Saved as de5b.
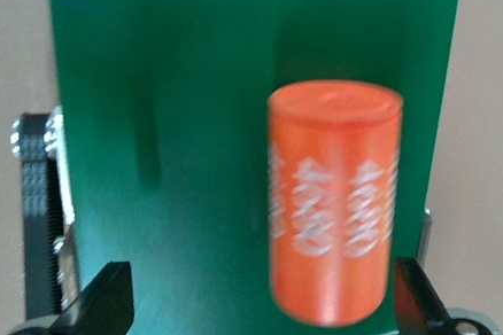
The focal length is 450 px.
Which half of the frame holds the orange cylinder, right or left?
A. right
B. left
A
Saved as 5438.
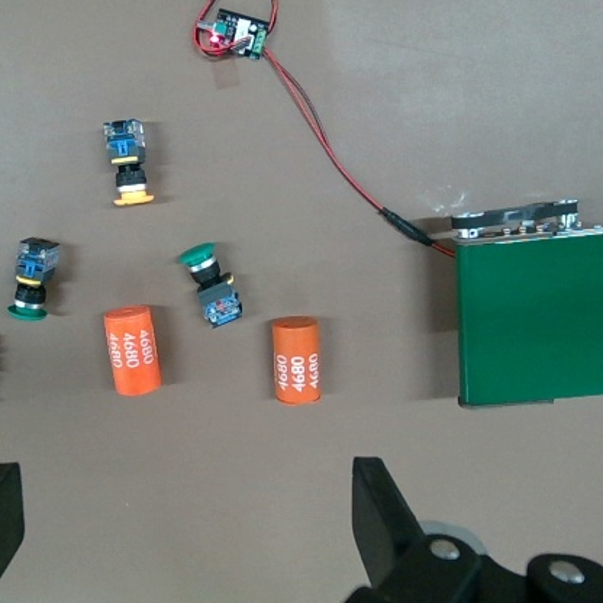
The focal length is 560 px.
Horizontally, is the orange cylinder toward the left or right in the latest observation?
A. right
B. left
B
